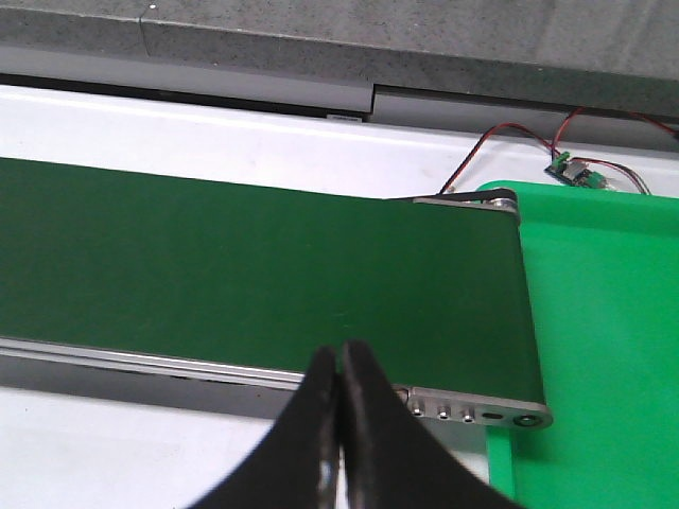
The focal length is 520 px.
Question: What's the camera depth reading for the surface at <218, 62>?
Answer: About 50.4 cm.

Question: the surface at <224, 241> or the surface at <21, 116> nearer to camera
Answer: The surface at <224, 241>.

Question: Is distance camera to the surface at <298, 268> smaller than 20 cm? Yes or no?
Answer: No.

